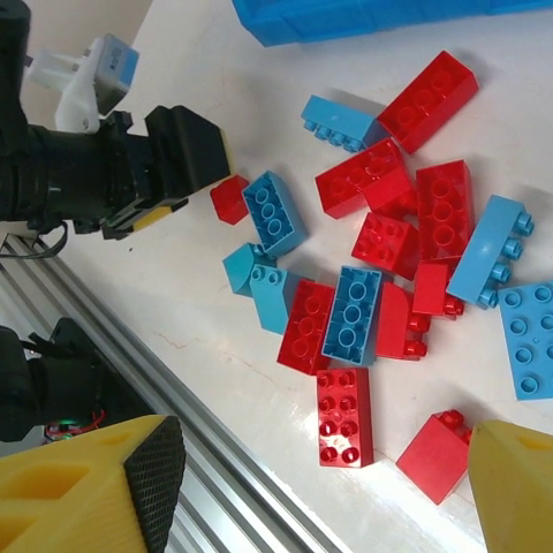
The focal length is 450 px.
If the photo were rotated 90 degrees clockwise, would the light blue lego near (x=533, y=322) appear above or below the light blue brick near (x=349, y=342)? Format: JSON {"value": "below"}
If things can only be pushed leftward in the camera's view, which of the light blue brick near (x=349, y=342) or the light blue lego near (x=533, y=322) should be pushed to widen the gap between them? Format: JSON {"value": "the light blue brick"}
